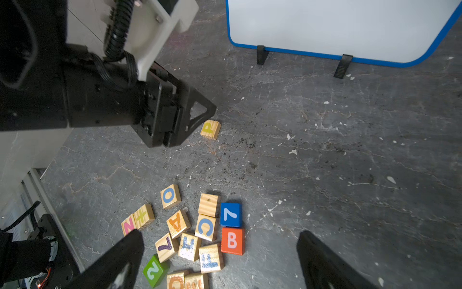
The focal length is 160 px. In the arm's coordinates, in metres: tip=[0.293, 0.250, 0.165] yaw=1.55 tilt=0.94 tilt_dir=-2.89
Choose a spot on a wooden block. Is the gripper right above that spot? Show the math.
Wooden block: at (167, 244)
Spot straight below the gripper: (260, 229)
Gap right in the picture ≈ -0.144 m
Gap up in the picture ≈ -0.022 m
Picture right, in the arm's axes = (cos(yaw), sin(yaw)) = (cos(1.55), sin(1.55)) = (0.021, 1.000)
Picture up, in the arm's axes = (-sin(yaw), cos(yaw)) = (-1.000, 0.021)
Move = gap right × picture right + gap up × picture up = -0.144 × (0.021, 1.000) + (-0.022) × (-1.000, 0.021) = (0.019, -0.144) m
Target = tip + move = (0.293, 0.250) + (0.019, -0.144) = (0.312, 0.106) m
Length of the move = √(0.019² + (-0.144)²) = 0.145 m
Lined up (within 0.02 m)? 0.145 ≥ 0.02, so no
